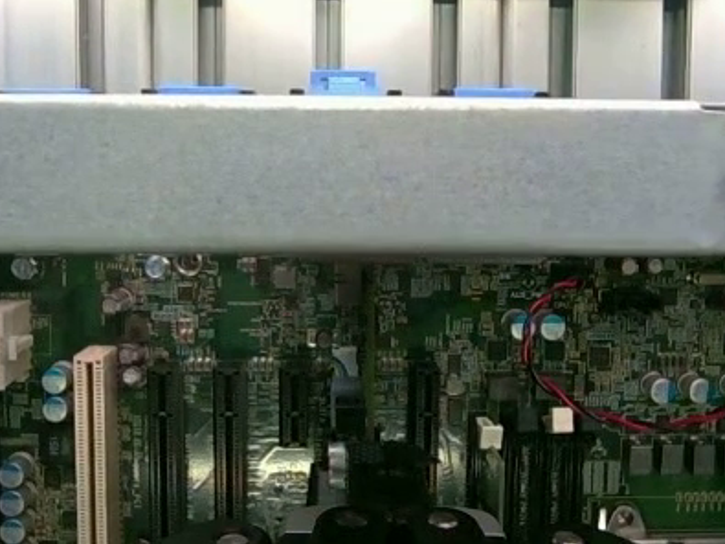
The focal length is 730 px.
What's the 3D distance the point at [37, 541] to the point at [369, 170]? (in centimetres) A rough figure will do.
21 centimetres
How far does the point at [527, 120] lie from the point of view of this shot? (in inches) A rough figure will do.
3 inches
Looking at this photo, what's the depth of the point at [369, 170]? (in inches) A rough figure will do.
3 inches
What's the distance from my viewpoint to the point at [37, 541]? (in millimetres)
232 millimetres
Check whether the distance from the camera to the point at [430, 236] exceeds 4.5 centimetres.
yes
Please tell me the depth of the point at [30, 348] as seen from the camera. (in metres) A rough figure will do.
0.22 metres
